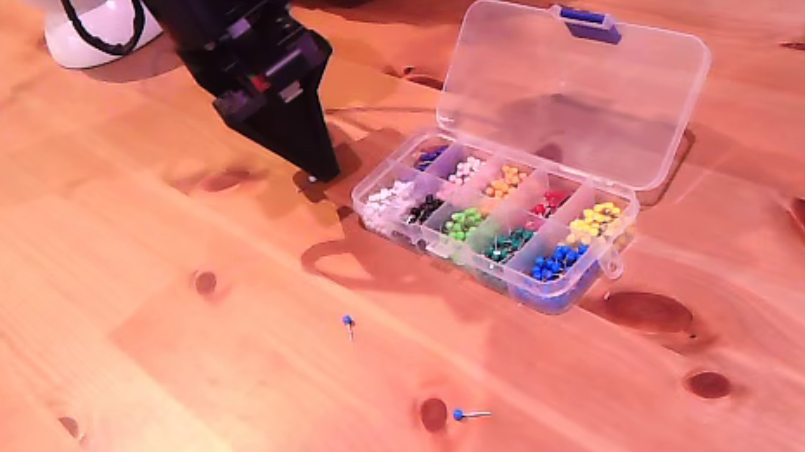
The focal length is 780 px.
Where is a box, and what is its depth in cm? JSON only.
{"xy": [579, 99], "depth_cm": 40.4}
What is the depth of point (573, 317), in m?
0.325
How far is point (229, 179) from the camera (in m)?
0.469
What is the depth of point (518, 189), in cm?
36.5
